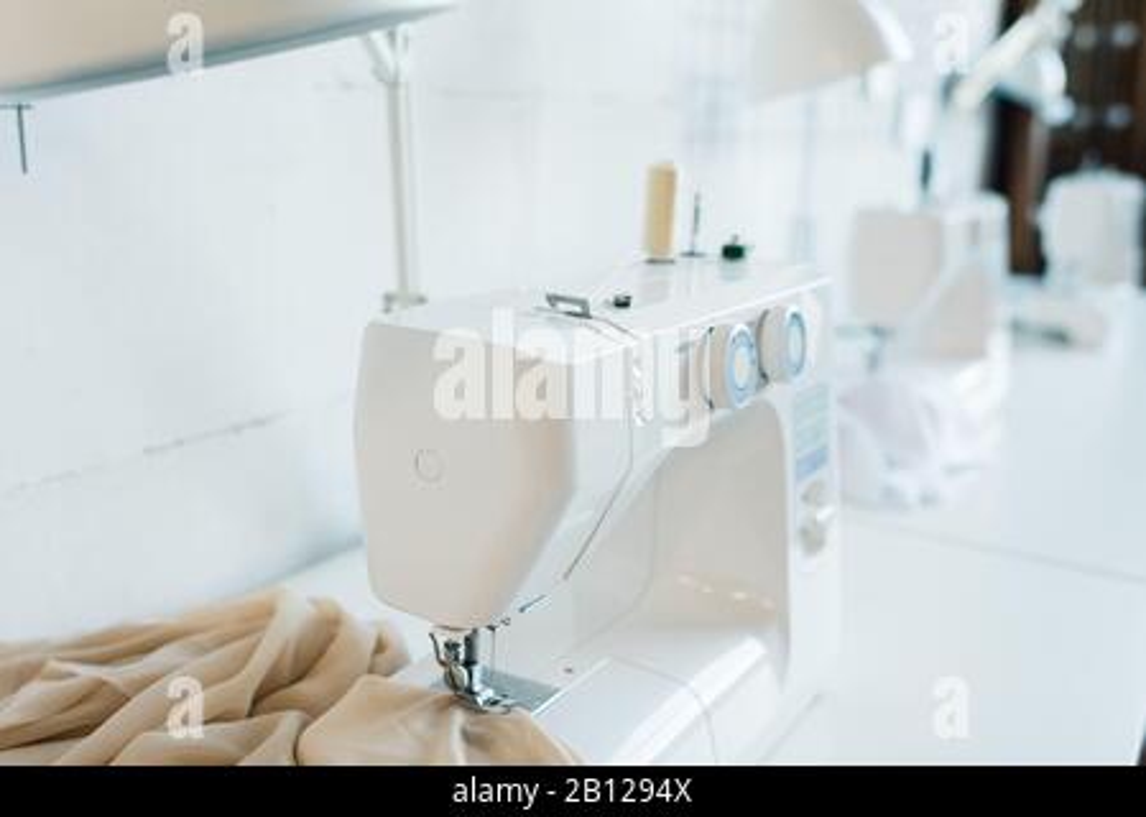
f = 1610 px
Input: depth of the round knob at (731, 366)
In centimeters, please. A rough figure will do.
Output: The z-distance from the camera to the round knob at (731, 366) is 91 cm.
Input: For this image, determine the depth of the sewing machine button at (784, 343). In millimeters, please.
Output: The distance from the camera to the sewing machine button at (784, 343) is 955 mm.
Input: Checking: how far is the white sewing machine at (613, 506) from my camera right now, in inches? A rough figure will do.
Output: From where the picture was taken, the white sewing machine at (613, 506) is about 35 in away.
